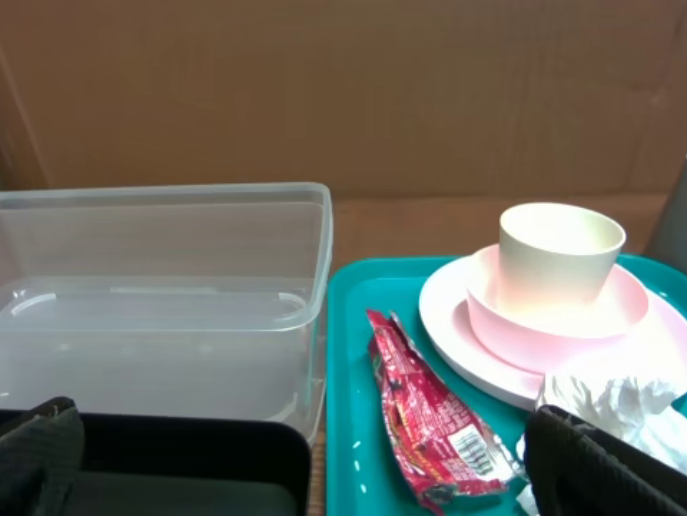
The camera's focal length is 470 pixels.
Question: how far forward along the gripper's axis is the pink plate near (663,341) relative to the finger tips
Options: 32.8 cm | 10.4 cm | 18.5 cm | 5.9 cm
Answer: 18.5 cm

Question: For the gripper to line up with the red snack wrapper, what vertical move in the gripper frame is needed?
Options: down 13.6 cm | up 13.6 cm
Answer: down 13.6 cm

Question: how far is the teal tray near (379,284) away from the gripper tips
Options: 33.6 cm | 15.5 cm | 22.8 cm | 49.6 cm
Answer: 33.6 cm

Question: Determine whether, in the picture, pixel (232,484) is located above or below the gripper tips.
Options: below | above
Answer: below

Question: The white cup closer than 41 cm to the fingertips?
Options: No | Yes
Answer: Yes

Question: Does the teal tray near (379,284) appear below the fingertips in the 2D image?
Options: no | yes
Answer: no

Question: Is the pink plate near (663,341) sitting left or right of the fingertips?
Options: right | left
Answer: right

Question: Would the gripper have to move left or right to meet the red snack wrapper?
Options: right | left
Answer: right

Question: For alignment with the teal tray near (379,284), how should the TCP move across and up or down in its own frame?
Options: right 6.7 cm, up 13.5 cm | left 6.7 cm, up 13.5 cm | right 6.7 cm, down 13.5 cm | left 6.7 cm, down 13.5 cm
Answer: right 6.7 cm, down 13.5 cm

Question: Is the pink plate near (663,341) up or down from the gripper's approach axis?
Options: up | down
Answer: down

